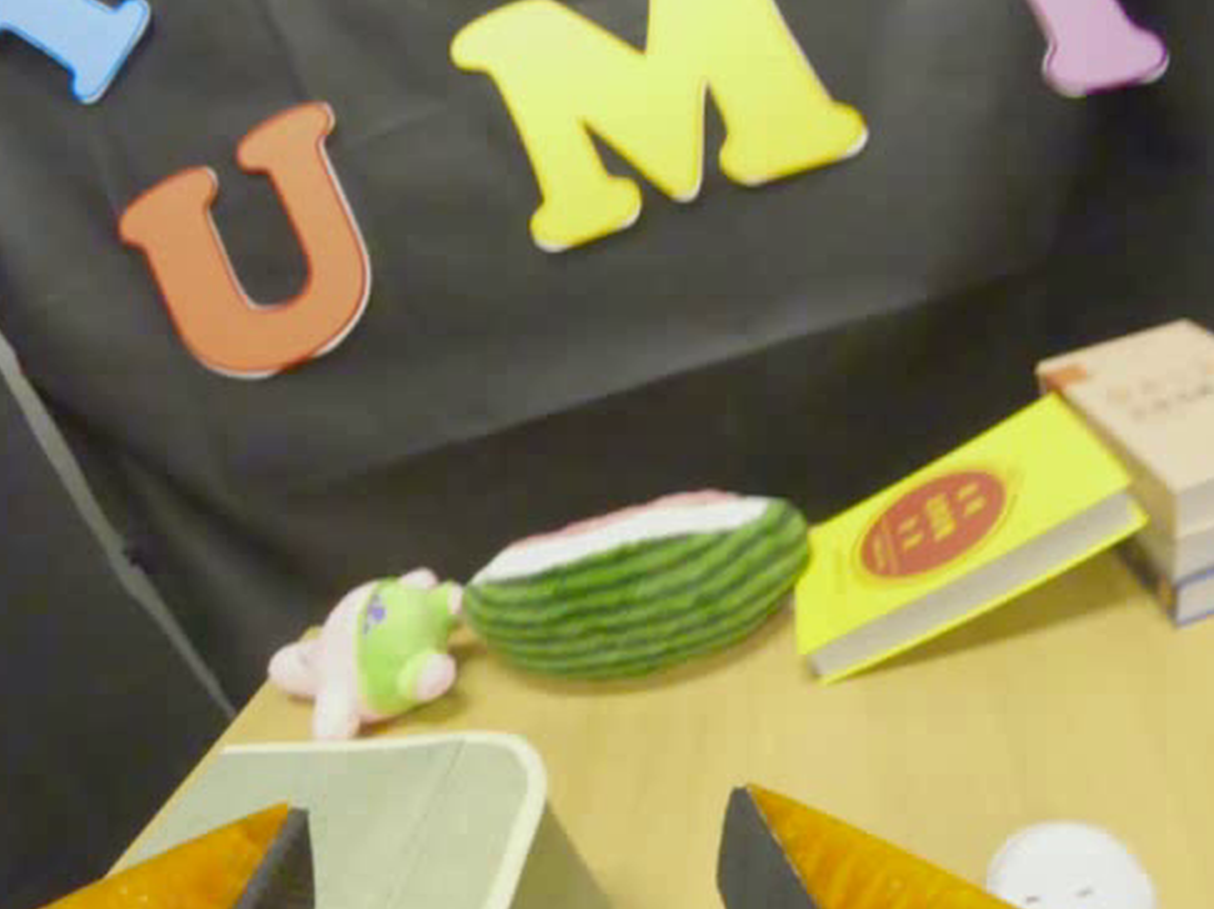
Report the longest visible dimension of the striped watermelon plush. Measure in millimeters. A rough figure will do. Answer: 282
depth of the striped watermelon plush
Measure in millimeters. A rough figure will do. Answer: 585
